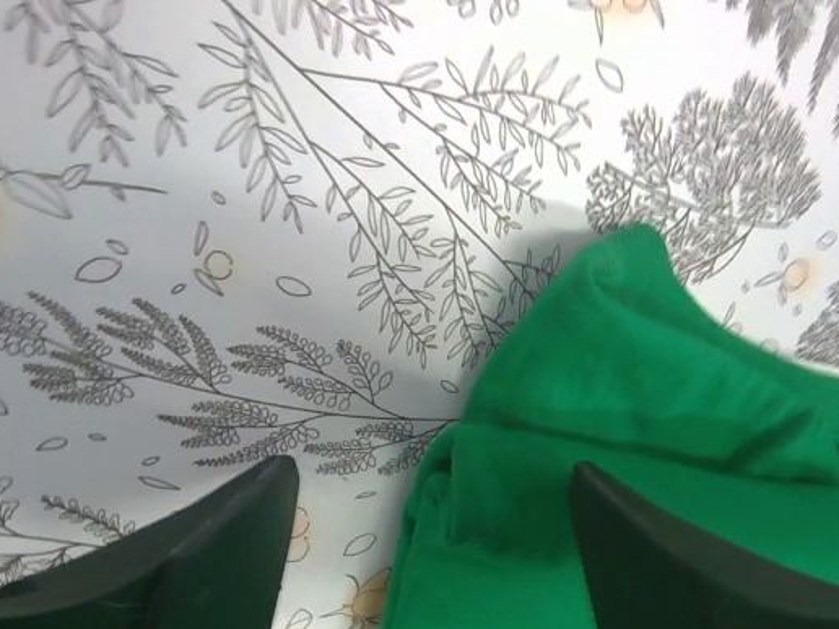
What's the distance between the gripper's fingertips and the green cloth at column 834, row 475? Measure in centimeters. Round it. Leave out the unit. Answer: 14
